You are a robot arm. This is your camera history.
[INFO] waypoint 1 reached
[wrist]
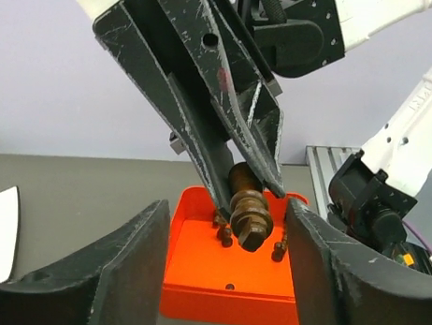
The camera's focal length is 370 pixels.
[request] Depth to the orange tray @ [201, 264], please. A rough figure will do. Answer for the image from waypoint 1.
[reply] 493 millimeters.
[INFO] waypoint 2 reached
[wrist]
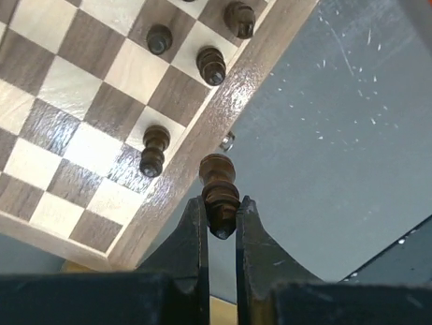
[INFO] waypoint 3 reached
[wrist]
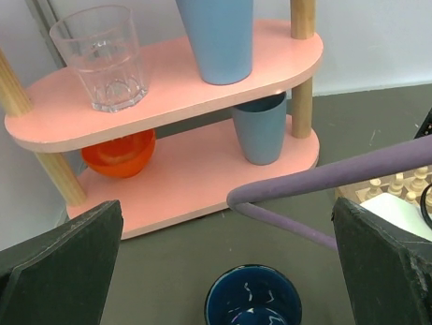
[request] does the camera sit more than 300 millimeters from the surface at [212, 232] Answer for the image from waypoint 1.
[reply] Yes.
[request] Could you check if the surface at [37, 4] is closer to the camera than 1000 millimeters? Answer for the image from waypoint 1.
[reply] Yes.
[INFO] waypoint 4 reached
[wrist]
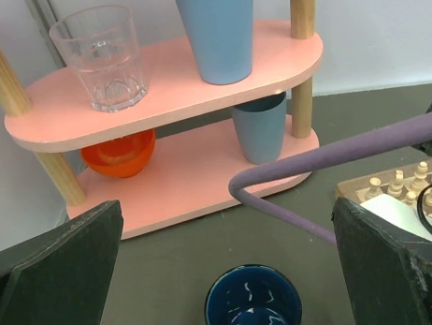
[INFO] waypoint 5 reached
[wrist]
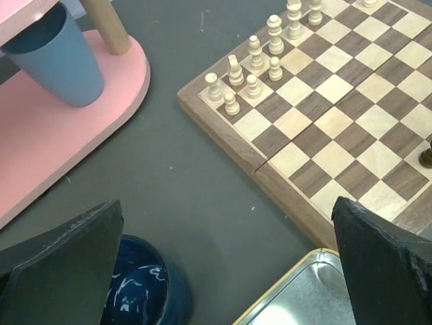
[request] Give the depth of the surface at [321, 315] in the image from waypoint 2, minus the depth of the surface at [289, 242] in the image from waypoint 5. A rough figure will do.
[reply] -320 millimeters.
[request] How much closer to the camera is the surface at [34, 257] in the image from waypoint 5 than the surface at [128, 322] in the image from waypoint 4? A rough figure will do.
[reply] 339 millimeters.
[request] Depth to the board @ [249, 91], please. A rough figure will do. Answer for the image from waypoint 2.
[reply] 235 millimeters.
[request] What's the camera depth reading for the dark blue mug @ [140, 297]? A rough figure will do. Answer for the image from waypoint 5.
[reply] 352 millimeters.
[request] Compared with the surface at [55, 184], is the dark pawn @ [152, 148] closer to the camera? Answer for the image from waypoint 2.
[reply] Yes.
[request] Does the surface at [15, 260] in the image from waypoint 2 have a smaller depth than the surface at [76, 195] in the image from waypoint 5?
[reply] Yes.
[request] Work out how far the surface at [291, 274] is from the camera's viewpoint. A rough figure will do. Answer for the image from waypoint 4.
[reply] 437 millimeters.
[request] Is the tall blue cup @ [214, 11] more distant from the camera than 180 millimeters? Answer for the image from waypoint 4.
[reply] Yes.
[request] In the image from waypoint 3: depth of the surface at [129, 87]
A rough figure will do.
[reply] 398 millimeters.
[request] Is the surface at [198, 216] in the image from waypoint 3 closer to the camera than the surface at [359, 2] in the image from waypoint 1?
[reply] No.
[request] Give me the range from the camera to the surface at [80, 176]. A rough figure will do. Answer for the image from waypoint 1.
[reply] 686 millimeters.
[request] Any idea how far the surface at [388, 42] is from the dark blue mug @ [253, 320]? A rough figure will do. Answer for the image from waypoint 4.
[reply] 550 millimeters.
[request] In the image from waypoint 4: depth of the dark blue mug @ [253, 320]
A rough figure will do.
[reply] 392 millimeters.
